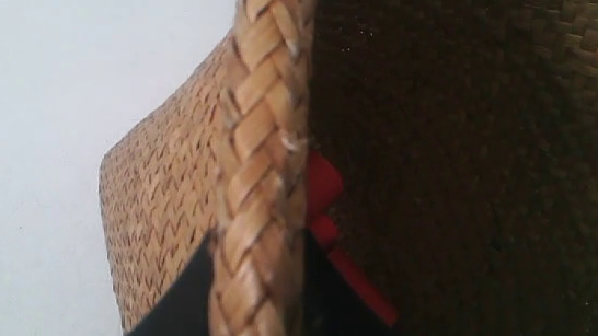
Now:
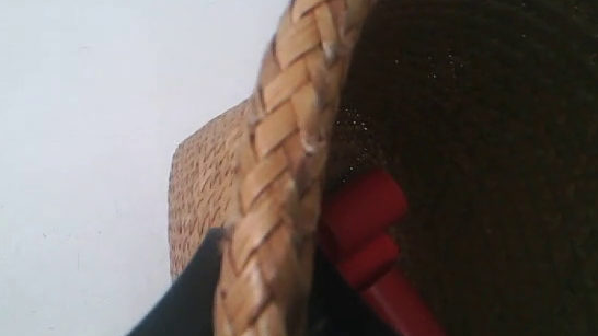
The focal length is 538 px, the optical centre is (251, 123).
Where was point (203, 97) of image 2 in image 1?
[115, 79]
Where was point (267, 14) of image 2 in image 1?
out of view
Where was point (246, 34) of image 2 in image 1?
[158, 9]
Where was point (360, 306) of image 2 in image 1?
on the gripper
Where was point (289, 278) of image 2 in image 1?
on the gripper
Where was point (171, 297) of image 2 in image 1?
on the gripper
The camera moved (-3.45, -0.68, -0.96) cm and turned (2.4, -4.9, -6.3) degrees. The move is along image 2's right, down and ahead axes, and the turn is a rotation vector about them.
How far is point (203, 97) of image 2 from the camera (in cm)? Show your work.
Match in image 1: (115, 79)
Lens distortion: small
Corrected for the turn = (115, 79) rotated by (-2.4, 4.9, 6.3) degrees = (168, 90)
Parallax in x = 168 - 203 = -35 px
Pixels from centre = 168 - 251 = -83 px
Depth = (focal length × move right - pixels from centre × move ahead) / parallax = (538 × (-3.45) - (-83) × (-0.96)) / (-35) = (-1856.1 - 79.68) / (-35) = -1935.78 / (-35) = 55.3 cm
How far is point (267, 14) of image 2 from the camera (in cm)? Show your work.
Match in image 1: out of view, so can't triangulate
Depth ≈ 68.9 cm
